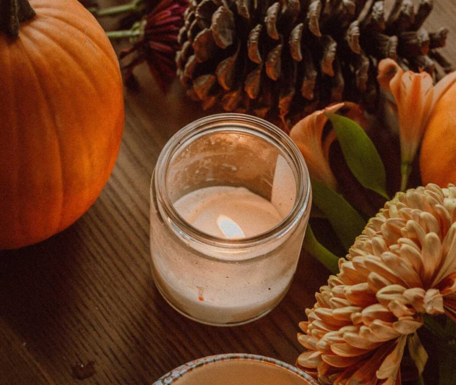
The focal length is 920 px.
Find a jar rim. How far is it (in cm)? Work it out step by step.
Location: (250, 129)
Edges: (152, 175), (309, 183)
Apparent size = sqrt((309 - 152)^2 + (183 - 175)^2) = 157 px
Actual size: about 6.9 cm
Depth = focal length * actual size / apparent size = 920 * 6.9 / 157 = 40.4 cm
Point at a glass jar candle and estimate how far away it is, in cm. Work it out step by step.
Location: (227, 217)
Edges: (214, 324), (240, 115)
Apparent size = sqrt((240 - 214)^2 + (324 - 115)^2) = 211 px
Actual size: about 9.7 cm
Depth = focal length * actual size / apparent size = 920 * 9.7 / 211 = 42.3 cm
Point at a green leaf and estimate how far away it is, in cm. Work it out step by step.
Location: (360, 154)
Edges: (334, 113), (386, 198)
Apparent size = sqrt((386 - 334)^2 + (198 - 113)^2) = 100 px
Actual size: about 4.9 cm
Depth = focal length * actual size / apparent size = 920 * 4.9 / 100 = 45.1 cm
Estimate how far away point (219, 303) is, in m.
0.418
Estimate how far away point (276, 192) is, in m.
0.451
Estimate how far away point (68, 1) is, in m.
0.419
